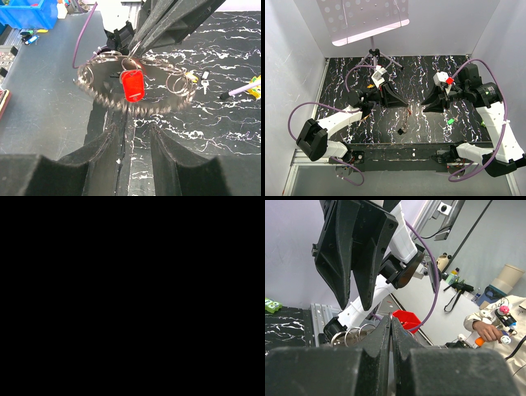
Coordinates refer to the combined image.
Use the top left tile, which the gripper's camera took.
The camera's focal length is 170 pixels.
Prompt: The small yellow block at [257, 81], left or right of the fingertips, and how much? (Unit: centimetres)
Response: The side-to-side move that centers the gripper on the small yellow block at [257, 81] is 32.7 centimeters right.

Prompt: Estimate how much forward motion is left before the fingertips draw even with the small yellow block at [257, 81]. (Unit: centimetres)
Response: The axial distance from the jaws to the small yellow block at [257, 81] is 25.6 centimeters.

